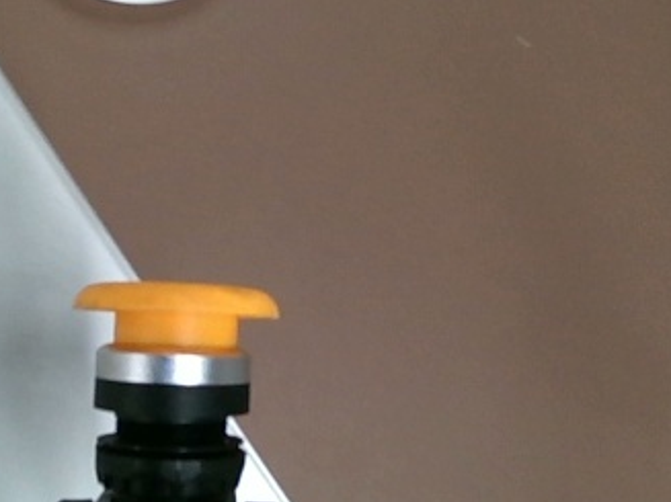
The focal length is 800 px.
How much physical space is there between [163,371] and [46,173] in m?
0.175

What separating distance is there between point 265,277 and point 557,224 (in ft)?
0.675

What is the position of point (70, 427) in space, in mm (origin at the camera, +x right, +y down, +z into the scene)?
(-93, 62, 269)

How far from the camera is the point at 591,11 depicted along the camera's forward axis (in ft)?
1.962

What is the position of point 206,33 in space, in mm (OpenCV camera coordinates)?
(-86, -144, 522)

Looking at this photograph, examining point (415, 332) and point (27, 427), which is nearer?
point (27, 427)

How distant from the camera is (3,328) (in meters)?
0.268

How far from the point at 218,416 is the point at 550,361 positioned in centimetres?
44.8

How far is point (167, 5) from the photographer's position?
1.699 ft

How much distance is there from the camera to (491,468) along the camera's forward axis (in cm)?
52.8

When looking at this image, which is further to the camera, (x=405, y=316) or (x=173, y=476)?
(x=405, y=316)

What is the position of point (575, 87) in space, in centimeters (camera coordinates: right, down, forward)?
(16.6, -11.5, 58.5)

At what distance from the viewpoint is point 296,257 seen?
51.4 centimetres

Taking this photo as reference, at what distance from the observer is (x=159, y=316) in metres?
0.134

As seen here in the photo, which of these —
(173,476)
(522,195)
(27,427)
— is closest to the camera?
(173,476)

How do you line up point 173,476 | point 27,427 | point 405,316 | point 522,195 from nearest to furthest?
point 173,476 < point 27,427 < point 405,316 < point 522,195

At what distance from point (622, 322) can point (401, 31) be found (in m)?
0.249

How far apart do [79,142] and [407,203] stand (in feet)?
0.716

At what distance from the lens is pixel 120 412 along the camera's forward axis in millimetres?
132

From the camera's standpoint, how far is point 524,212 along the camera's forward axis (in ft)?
1.841

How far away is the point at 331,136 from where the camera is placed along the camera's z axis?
534 mm

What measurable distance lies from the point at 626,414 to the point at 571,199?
0.149m

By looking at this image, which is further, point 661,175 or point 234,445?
point 661,175
